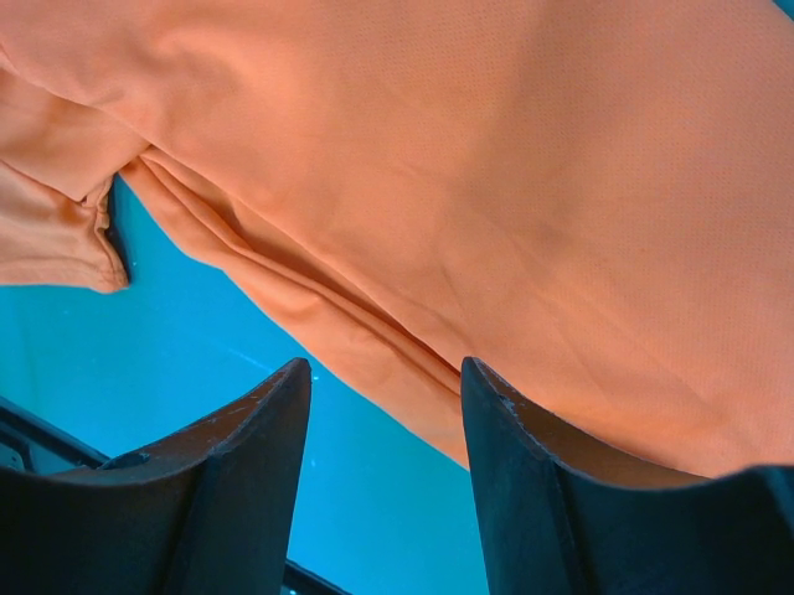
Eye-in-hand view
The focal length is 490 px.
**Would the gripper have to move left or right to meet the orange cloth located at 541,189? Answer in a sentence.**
The side of the gripper that the orange cloth located at 541,189 is on is the right.

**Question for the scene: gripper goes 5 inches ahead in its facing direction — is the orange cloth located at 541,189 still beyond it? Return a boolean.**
False

